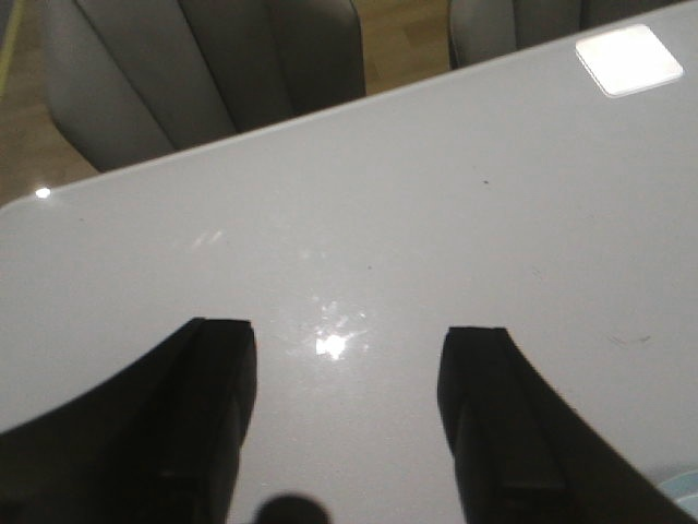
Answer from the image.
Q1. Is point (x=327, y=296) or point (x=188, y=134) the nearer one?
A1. point (x=327, y=296)

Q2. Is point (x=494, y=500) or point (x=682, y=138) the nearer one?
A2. point (x=494, y=500)

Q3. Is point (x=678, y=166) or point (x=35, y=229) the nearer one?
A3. point (x=678, y=166)

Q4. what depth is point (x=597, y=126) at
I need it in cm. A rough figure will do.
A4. 61

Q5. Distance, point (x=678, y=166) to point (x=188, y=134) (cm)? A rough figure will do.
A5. 74

